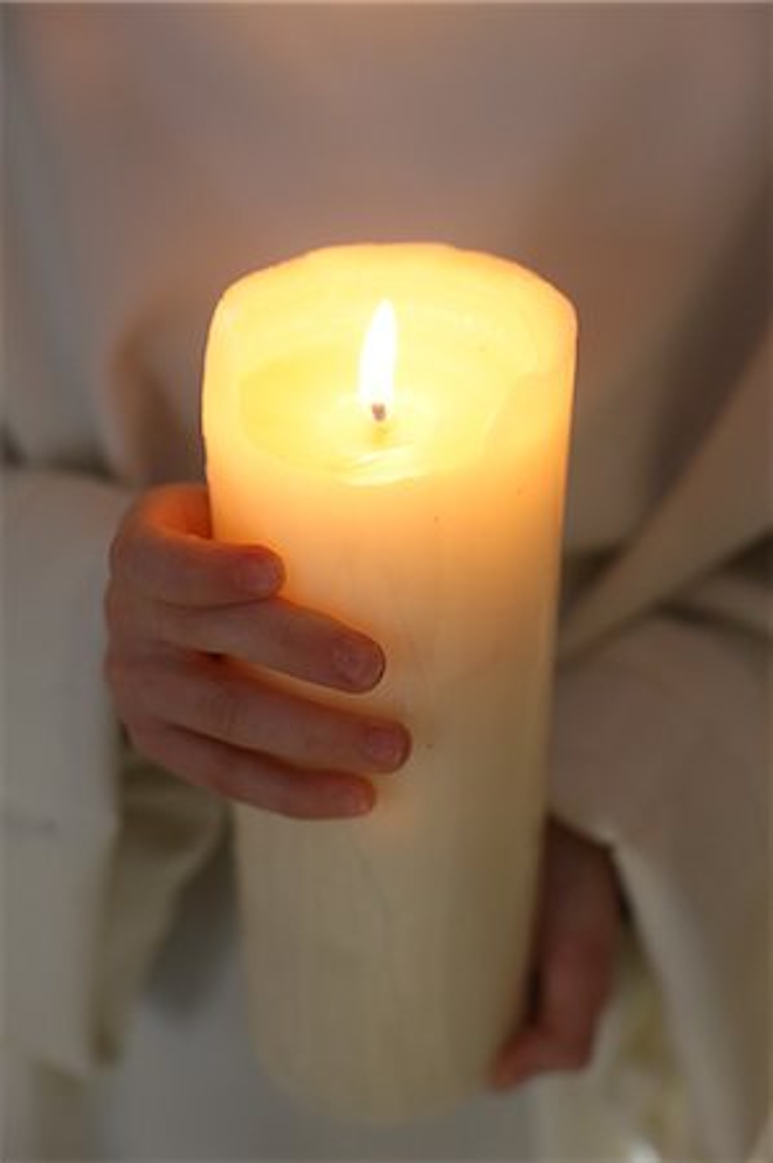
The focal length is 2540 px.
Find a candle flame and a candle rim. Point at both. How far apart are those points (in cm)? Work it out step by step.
Candle flame: at (378, 363), depth ≈ 53.7 cm
Candle rim: at (409, 264), depth ≈ 57.5 cm
Offset across the image ≈ 2.6 cm
Depth offset = 57.5 − 53.7 = 3.8 cm
Total distance = √(offset across the image² + depth offset²) = √(2.6² + 3.8²) = 4.6 cm
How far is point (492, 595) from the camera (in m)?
0.55
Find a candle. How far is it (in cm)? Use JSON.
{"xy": [461, 616], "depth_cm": 55.1}
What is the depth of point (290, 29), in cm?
64.0
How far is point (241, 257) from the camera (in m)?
0.67
